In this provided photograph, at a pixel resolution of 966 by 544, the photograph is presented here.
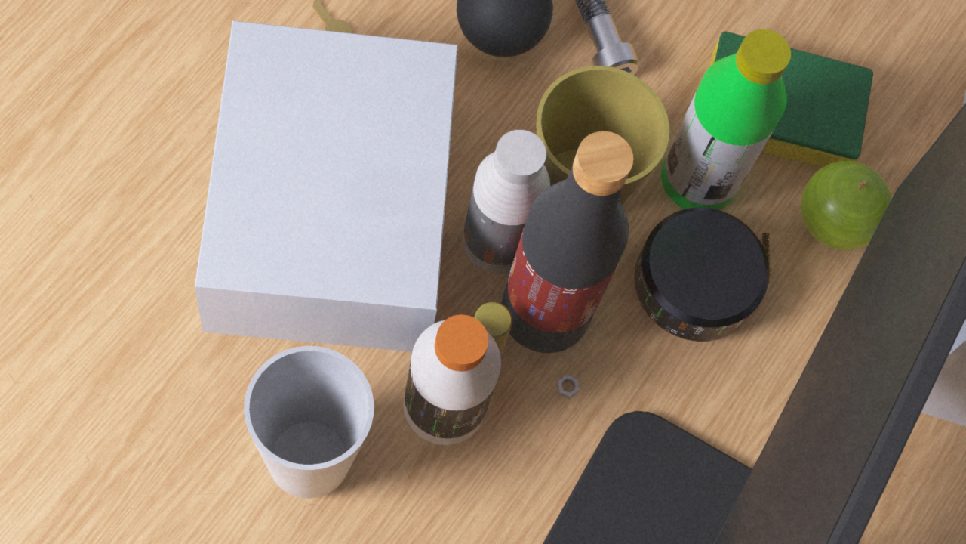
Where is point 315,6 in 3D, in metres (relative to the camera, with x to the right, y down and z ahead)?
(-0.118, -0.186, 1.133)

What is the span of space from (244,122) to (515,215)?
0.589 feet

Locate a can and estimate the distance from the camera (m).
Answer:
(701, 274), 1.050 m

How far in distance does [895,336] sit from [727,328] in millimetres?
383

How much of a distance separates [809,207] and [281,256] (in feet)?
1.167

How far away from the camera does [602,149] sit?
0.856 metres

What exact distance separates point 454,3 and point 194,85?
0.635ft

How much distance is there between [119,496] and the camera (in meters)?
0.993

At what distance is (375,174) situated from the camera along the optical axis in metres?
1.002

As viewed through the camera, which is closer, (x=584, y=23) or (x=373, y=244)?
(x=373, y=244)

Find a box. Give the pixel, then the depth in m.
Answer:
(327, 187), 0.995 m

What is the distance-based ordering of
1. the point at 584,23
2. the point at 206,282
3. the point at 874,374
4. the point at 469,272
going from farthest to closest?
1. the point at 584,23
2. the point at 469,272
3. the point at 206,282
4. the point at 874,374

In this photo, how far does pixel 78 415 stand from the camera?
1.009m

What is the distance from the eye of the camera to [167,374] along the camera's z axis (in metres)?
1.025

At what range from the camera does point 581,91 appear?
1.051 m

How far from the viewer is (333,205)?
0.991 meters

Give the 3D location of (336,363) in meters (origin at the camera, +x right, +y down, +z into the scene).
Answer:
(-0.084, 0.053, 0.933)

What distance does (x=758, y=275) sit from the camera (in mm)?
1054
